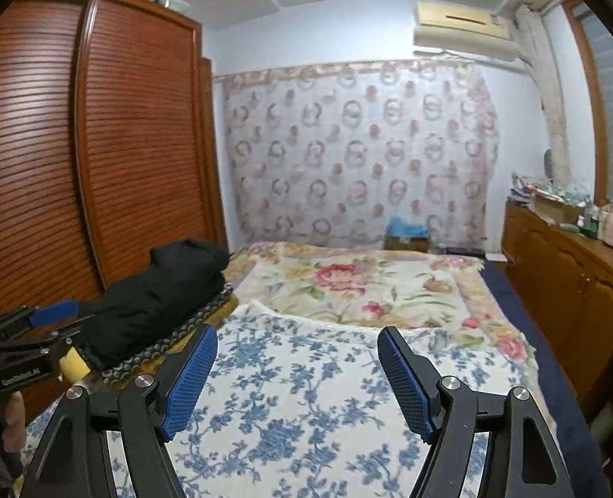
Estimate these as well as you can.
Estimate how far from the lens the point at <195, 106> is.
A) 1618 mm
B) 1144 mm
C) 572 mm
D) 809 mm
B

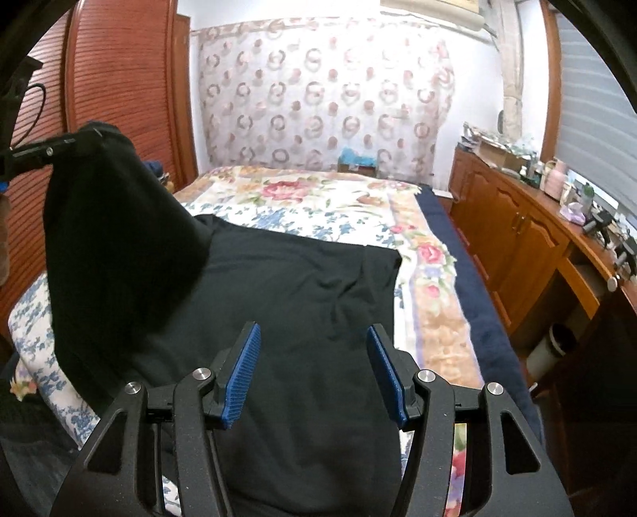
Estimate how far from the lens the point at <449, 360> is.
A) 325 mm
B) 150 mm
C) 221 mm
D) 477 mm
D

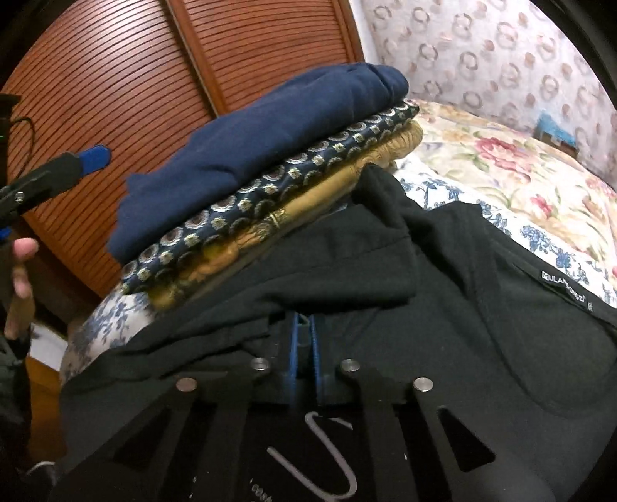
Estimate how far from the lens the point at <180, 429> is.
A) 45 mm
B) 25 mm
A

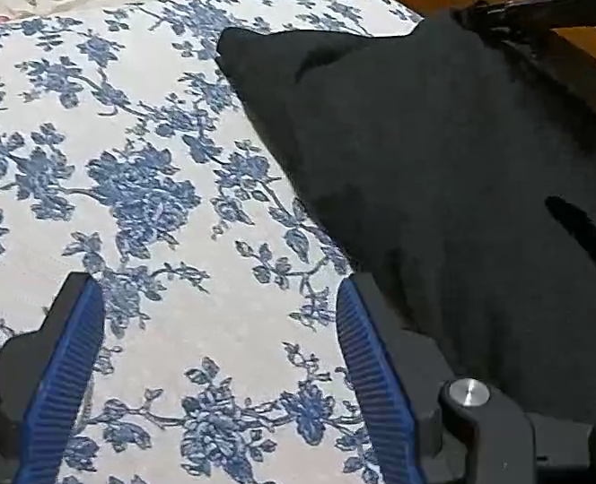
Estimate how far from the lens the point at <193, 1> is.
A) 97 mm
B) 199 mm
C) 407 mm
C

